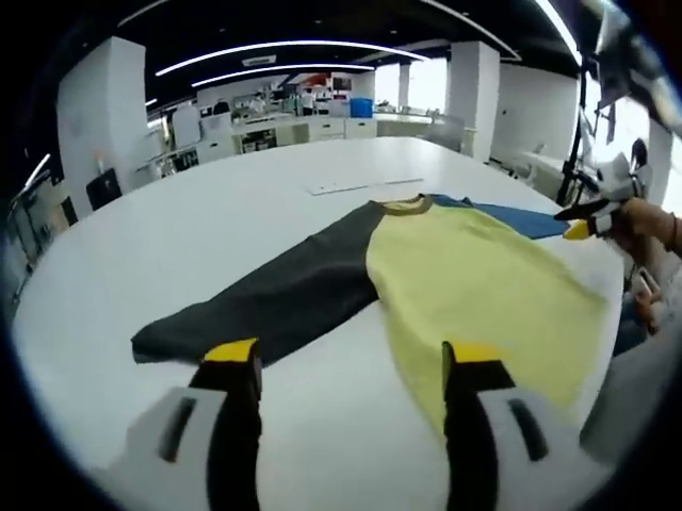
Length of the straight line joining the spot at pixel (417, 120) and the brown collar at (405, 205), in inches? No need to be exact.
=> 114
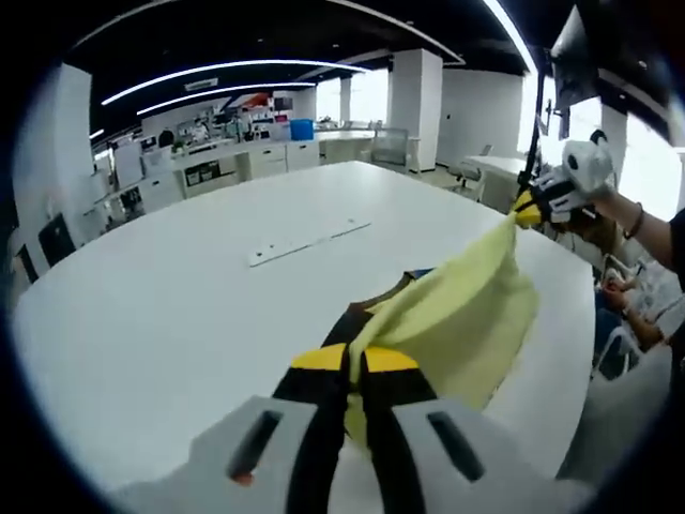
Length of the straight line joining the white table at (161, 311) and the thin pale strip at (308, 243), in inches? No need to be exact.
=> 13
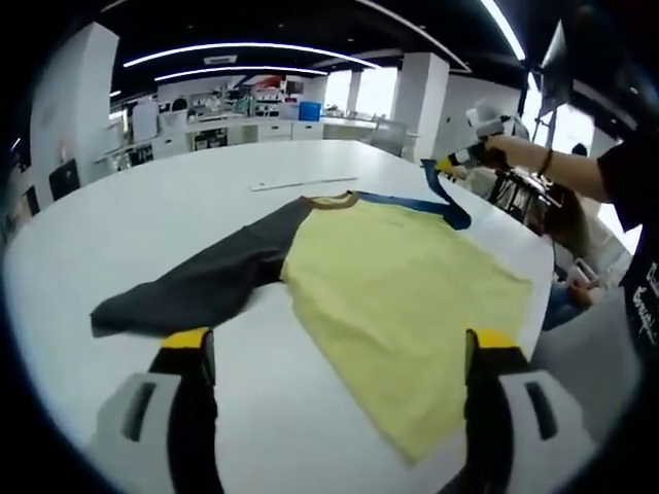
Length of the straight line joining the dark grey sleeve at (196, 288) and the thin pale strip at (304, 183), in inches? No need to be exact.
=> 15
